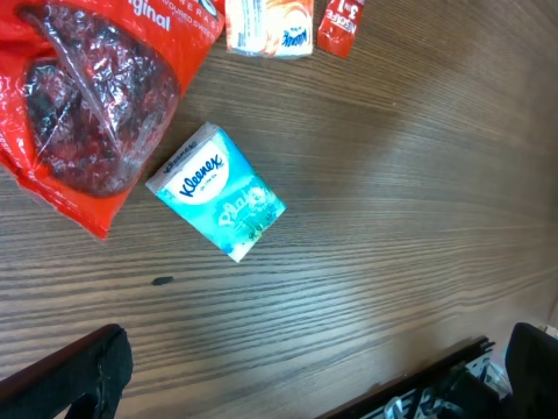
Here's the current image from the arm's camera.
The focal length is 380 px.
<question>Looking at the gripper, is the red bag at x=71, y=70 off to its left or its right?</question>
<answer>left</answer>
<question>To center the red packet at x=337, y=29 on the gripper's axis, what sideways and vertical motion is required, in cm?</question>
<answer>right by 1.3 centimeters, then up by 7.0 centimeters</answer>
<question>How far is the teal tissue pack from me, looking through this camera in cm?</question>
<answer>~21.1 centimeters</answer>
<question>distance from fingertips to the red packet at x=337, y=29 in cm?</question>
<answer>~22.9 centimeters</answer>
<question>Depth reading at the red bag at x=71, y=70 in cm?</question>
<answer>~13.7 centimeters</answer>
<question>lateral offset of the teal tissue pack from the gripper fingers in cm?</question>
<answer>left by 6.1 centimeters</answer>
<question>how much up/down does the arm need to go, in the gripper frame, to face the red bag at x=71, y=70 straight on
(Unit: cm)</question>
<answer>up by 5.8 centimeters</answer>
